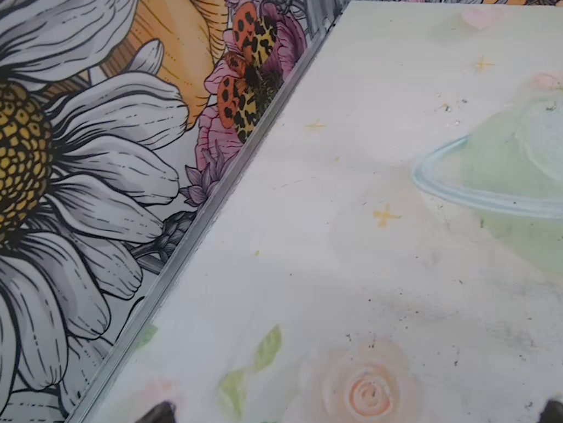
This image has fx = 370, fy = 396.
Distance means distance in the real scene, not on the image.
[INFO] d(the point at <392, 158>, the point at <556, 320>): 18.7 cm
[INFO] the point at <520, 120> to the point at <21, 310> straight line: 42.8 cm
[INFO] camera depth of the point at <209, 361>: 28.1 cm
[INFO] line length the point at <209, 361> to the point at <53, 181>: 16.4 cm
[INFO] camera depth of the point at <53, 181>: 30.5 cm
